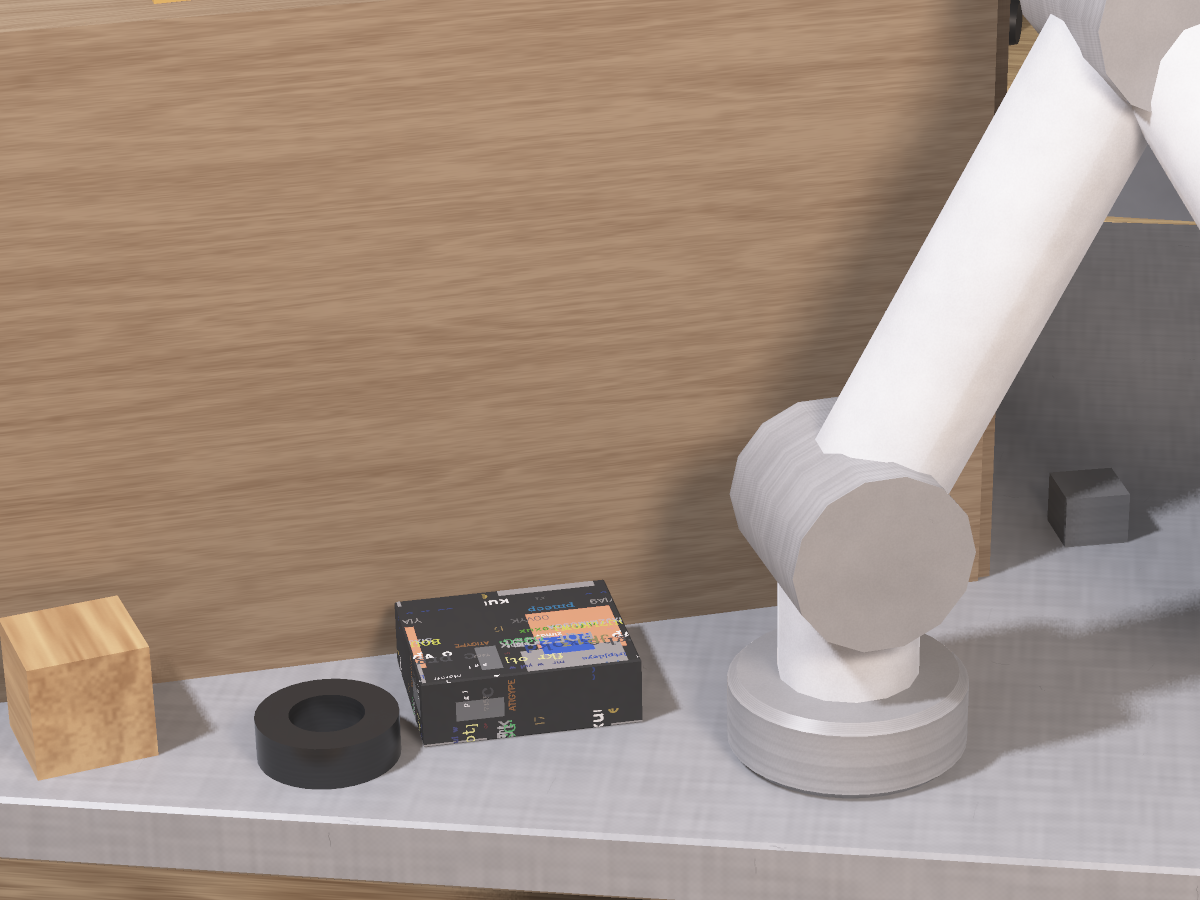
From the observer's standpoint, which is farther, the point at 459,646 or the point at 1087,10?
the point at 459,646

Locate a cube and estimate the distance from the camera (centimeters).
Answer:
(78, 687), 130.1 centimeters

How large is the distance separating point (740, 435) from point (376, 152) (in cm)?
21.5

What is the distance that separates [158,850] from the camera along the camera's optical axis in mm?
1296

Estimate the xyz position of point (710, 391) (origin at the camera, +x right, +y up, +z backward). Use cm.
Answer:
(4.9, 2.6, -139.1)

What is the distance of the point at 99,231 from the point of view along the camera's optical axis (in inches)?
51.06

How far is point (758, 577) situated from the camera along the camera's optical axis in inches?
56.45

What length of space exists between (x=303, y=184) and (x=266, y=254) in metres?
0.034

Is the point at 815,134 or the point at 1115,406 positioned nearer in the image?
the point at 815,134

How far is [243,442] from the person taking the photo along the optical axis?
1.349 metres

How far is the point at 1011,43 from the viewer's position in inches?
69.06

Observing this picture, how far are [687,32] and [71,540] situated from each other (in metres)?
0.339

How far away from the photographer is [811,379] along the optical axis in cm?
140.0

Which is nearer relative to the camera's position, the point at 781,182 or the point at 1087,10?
the point at 1087,10

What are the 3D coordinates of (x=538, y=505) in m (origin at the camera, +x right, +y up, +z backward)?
(-0.027, -0.024, -1.393)

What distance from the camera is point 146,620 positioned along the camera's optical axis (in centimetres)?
137.2

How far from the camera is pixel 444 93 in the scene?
4.289 feet

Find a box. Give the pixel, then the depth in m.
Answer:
(517, 663), 1.331 m

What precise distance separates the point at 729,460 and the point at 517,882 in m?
0.232
